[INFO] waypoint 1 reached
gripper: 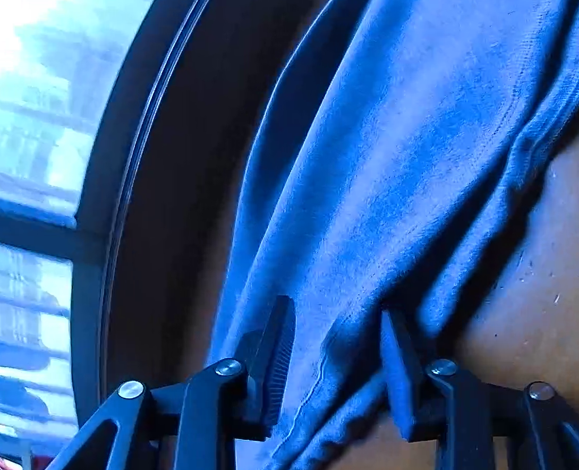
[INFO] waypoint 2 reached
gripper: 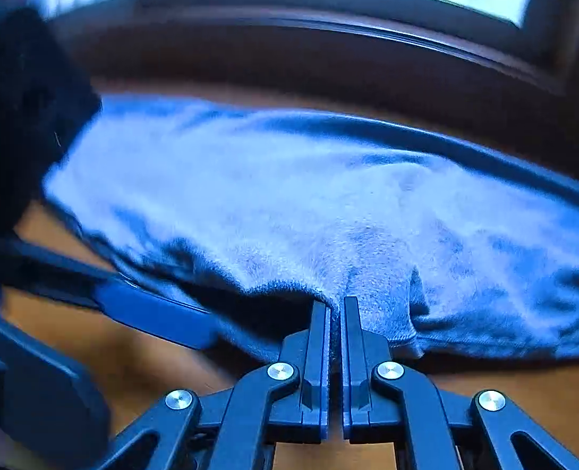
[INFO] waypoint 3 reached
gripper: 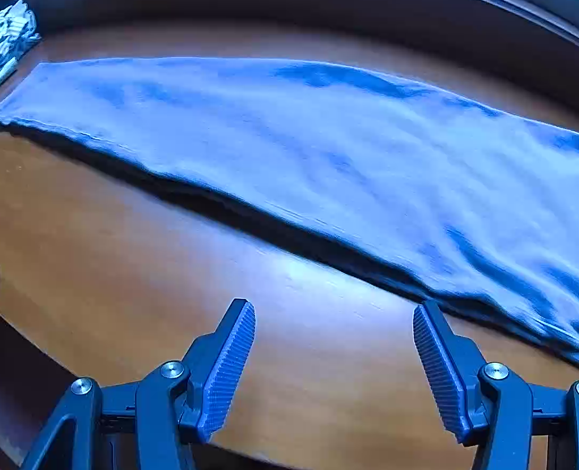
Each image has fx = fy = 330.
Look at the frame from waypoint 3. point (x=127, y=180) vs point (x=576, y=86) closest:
point (x=127, y=180)
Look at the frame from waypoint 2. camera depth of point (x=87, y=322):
0.191 m
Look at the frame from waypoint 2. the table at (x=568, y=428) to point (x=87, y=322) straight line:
0.334 m
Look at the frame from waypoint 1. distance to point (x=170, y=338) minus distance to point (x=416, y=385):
0.308 m
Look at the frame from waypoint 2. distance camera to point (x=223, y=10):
0.392 m
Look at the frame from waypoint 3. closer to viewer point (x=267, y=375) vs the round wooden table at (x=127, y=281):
point (x=267, y=375)
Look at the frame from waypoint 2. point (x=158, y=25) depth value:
0.404 m
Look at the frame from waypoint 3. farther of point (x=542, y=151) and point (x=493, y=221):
point (x=542, y=151)
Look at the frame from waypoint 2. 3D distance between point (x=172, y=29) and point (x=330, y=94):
0.267 m
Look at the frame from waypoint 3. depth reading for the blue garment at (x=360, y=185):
0.181 m
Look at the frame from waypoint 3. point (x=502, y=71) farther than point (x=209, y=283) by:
0.117 m
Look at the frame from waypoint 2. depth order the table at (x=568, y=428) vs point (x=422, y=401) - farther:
the table at (x=568, y=428)
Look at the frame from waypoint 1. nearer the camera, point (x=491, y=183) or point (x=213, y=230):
point (x=491, y=183)
